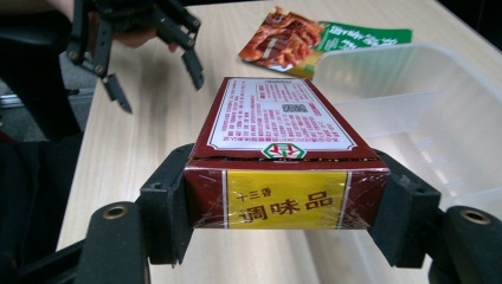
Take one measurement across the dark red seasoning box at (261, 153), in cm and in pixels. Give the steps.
Actual size ~ 5.7 cm
Edge pixels: (192, 152), (377, 155)
Size in the image = sqrt((377 - 192)**2 + (155 - 152)**2) = 185 px
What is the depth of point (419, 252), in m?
0.071
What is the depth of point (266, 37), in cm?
39.6
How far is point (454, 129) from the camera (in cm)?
24.5
